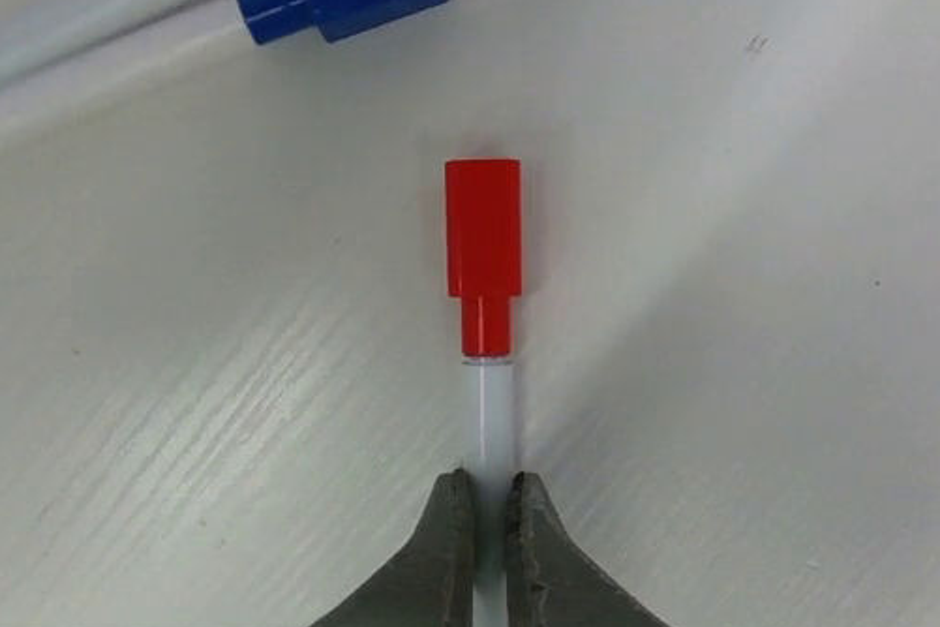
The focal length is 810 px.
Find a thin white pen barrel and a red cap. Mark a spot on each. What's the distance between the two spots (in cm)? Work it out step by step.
Thin white pen barrel: at (199, 38), depth ~ 14.5 cm
Red cap: at (481, 179), depth ~ 13.7 cm
Gap in the image plane ~ 5.8 cm
Depth gap = 14.5 - 13.7 = 0.8 cm
Straight-line distance = sqrt(gap in the image plane**2 + depth gap**2) = sqrt(5.8**2 + 0.8**2) = 5.9 cm
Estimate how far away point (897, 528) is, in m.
0.154
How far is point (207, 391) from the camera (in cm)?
15.2
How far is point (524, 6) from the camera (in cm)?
14.5
